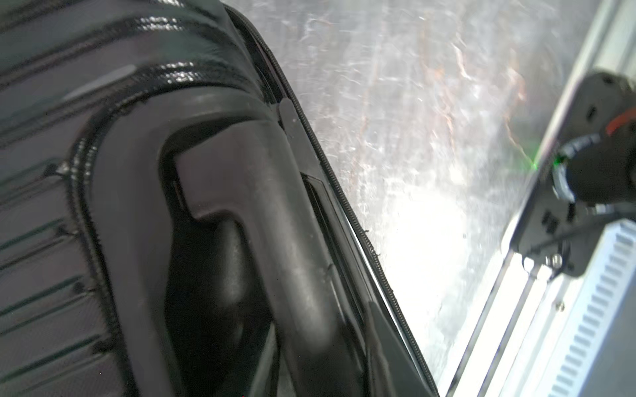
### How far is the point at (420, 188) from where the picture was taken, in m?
Somewhere near 0.254 m.

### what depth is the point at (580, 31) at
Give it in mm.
It's 240 mm away.

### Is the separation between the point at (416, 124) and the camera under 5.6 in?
No.

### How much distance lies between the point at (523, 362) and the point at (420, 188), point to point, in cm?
I'd say 21.3 cm.

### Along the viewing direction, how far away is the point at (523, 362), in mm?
Around 247 mm.

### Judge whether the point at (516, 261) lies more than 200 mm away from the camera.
Yes.

